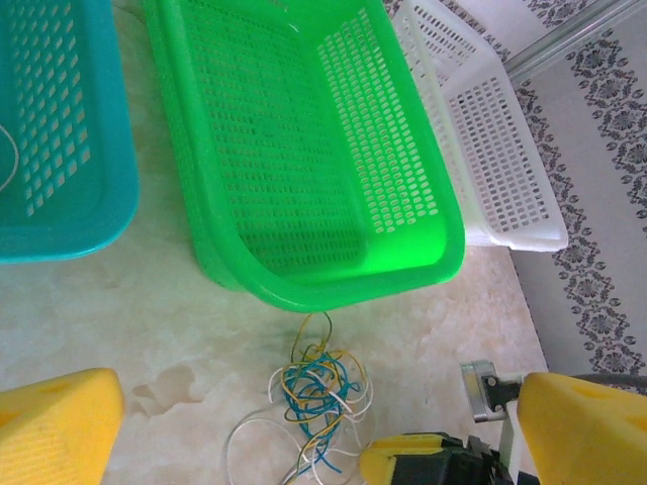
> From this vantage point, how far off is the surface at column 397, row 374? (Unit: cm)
Close to 39.6 centimeters.
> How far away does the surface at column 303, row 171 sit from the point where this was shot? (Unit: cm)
It's roughly 39.9 centimeters from the lens.
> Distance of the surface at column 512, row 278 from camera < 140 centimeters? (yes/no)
Yes.
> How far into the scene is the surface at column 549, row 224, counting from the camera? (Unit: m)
Its depth is about 0.562 meters.
